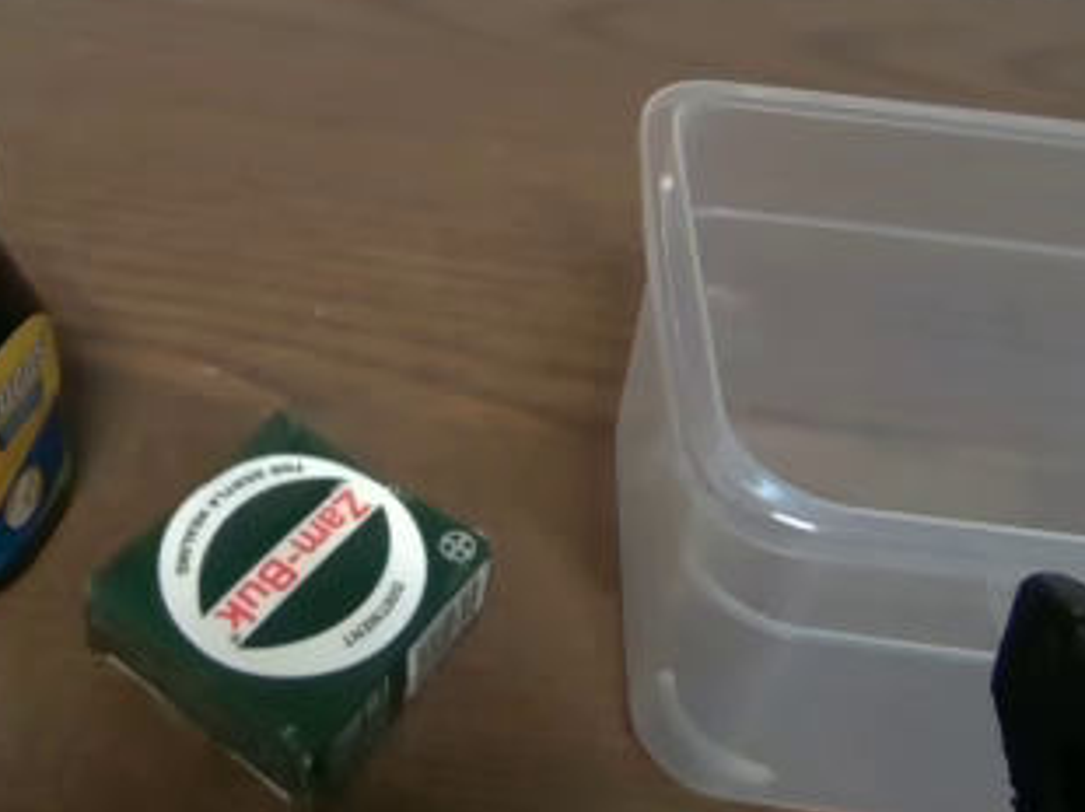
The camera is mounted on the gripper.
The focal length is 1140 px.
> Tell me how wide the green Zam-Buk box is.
about 0.063 metres
